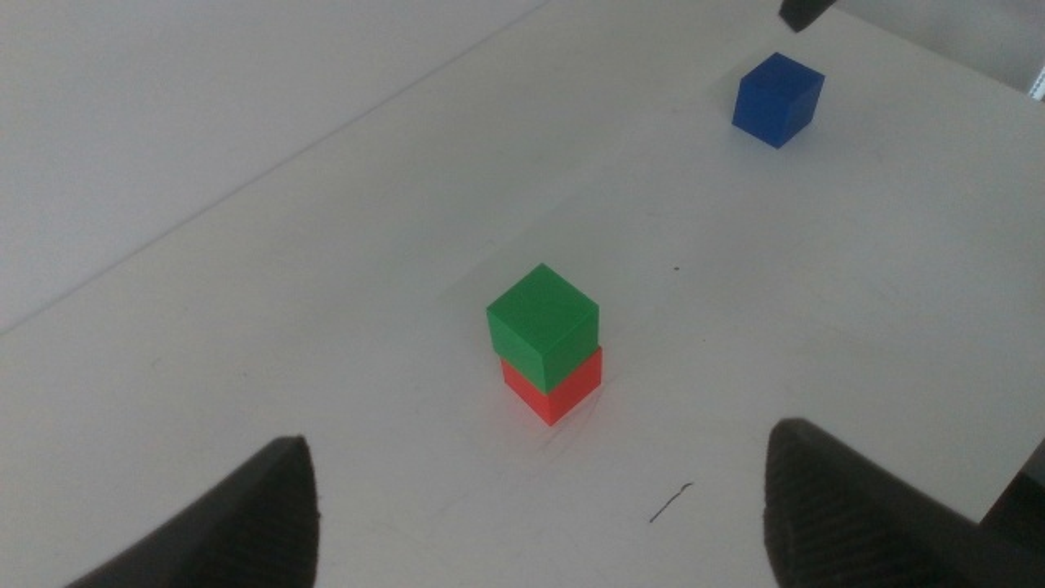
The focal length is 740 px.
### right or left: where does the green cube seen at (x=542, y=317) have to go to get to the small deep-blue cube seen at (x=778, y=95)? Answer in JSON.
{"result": "right"}

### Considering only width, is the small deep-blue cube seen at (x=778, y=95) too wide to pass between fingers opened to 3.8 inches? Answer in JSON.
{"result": false}

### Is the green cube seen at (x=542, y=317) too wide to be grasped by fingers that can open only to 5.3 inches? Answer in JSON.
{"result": false}

